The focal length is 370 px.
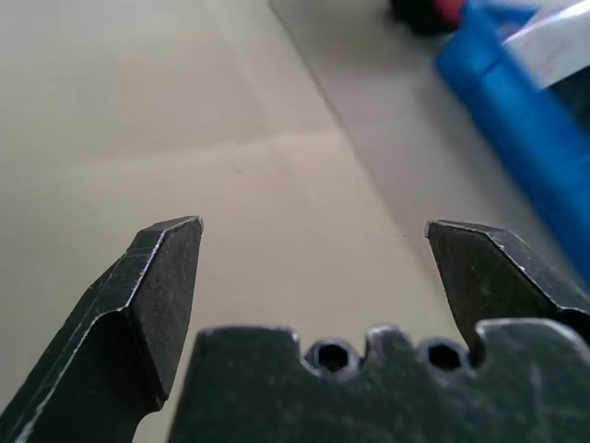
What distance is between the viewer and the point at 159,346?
0.217ft

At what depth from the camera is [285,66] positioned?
0.851ft

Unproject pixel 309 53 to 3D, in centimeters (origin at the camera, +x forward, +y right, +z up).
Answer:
(27.6, 1.4, 12.8)

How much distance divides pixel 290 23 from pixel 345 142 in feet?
0.370

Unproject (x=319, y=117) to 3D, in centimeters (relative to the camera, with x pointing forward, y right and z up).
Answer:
(25.1, 2.0, 7.1)

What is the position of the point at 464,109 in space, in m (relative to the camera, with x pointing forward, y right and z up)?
(0.322, 0.155, 0.099)

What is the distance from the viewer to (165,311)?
0.071 metres

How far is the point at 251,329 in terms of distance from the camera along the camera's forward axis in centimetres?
5.6

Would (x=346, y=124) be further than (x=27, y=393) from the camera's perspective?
Yes

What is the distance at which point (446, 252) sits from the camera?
93mm

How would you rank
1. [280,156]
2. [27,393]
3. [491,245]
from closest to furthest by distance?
[27,393], [491,245], [280,156]

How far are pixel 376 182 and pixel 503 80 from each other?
0.443ft

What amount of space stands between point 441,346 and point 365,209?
179 millimetres

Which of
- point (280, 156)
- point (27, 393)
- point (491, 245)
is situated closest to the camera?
point (27, 393)

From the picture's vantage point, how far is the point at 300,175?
0.744 ft

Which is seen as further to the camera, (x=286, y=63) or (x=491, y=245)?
(x=286, y=63)

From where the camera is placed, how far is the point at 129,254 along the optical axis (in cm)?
7.0

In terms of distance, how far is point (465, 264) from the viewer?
83mm

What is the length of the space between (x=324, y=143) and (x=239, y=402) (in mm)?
212

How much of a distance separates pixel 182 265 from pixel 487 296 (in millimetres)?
66

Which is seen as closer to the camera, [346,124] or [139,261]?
[139,261]

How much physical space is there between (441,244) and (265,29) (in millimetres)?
235

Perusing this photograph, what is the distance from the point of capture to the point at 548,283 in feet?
0.204
